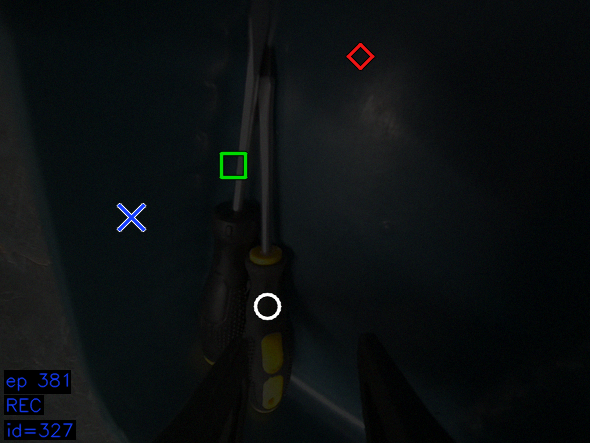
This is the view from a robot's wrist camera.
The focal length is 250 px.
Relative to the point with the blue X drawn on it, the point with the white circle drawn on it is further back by 2.3 centimeters.
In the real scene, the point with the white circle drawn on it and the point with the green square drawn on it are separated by 5.8 centimeters, point to point.
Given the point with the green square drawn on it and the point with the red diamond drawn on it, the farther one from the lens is the point with the green square drawn on it.
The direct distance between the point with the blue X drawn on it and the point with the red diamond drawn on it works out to 9.0 centimeters.
